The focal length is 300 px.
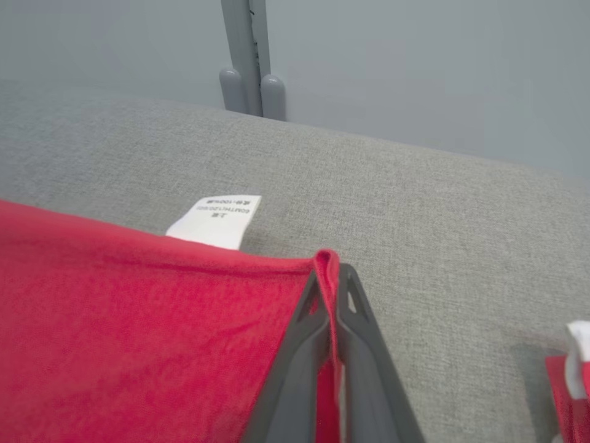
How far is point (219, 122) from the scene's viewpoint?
0.235m

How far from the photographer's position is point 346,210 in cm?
17.3

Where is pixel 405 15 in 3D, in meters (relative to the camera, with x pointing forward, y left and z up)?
(0.395, -0.142, 0.266)

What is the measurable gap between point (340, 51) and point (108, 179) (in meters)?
0.389

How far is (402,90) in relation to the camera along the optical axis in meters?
0.465

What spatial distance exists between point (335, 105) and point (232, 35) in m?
0.185

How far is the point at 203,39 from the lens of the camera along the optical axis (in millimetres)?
504

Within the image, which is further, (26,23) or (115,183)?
(26,23)

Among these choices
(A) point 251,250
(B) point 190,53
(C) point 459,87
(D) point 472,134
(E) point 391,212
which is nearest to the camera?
(A) point 251,250

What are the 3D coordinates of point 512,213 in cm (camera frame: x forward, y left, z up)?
(17.7, -13.5, 0.6)

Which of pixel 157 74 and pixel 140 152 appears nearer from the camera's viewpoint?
pixel 140 152

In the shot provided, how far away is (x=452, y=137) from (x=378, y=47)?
0.613ft

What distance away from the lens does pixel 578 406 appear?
0.086m

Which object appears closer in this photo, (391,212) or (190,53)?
(391,212)

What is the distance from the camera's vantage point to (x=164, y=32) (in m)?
0.512

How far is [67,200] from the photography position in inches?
6.75

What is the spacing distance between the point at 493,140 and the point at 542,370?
0.466 meters

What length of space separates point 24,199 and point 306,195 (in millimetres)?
149

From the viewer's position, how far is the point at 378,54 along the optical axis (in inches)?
17.27

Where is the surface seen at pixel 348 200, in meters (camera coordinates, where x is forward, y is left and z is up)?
(0.179, -0.031, 0.012)

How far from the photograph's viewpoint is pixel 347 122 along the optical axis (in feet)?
1.738

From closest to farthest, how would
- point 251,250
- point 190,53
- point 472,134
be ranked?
1. point 251,250
2. point 472,134
3. point 190,53

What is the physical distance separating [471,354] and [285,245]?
9.7 centimetres
